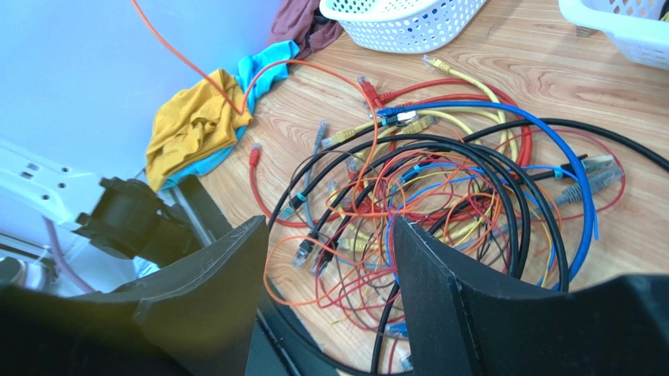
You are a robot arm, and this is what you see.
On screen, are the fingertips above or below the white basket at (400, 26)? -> In the picture, the fingertips are below the white basket at (400, 26).
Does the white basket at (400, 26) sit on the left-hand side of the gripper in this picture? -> No.
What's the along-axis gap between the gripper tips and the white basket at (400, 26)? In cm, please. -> 35.1 centimeters from the fingertips.
